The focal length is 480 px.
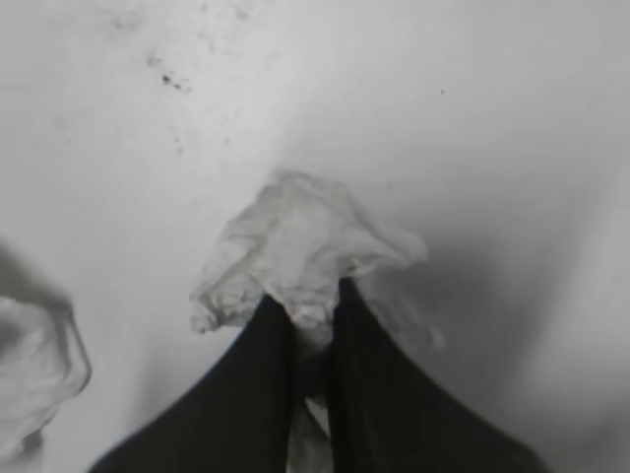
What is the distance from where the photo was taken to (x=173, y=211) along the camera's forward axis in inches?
4.91

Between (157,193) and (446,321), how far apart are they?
83 mm

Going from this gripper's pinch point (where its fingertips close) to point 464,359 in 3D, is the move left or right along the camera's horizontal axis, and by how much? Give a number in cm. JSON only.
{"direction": "right", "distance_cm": 4.1}

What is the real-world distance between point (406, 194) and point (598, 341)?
0.065 m

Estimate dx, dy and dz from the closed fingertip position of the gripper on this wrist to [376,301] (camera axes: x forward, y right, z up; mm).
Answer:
(6, 17, 4)

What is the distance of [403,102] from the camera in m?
0.118

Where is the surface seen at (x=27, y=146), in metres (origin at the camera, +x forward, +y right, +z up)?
(0.122, -0.073, 0.018)

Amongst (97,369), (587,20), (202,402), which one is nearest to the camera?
(202,402)

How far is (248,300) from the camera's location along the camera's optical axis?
11.7 cm

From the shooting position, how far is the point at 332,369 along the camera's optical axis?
3.96 inches

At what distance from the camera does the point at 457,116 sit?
118mm

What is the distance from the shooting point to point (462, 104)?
118 mm

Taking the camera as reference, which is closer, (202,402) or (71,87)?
(202,402)

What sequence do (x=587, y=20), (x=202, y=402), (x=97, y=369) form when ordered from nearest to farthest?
(x=202, y=402)
(x=587, y=20)
(x=97, y=369)

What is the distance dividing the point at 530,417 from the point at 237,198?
0.100 meters

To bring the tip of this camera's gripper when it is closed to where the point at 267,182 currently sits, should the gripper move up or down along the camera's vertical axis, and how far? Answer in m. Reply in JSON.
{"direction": "up", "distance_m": 0.035}

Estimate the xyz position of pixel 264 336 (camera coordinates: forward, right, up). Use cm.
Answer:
(9.1, -1.0, -2.2)

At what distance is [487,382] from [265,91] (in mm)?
97

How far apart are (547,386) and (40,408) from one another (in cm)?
14.0

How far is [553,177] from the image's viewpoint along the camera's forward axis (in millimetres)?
121

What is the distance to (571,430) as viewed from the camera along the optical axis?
135 mm

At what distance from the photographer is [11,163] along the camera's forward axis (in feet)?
0.403

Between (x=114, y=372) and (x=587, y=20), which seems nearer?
(x=587, y=20)

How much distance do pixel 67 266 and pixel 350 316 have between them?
0.079m

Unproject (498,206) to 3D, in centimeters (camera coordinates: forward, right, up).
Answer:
(12.3, 4.6, 0.3)

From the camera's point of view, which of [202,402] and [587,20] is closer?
[202,402]

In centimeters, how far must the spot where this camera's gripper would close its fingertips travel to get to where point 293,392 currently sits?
2.0
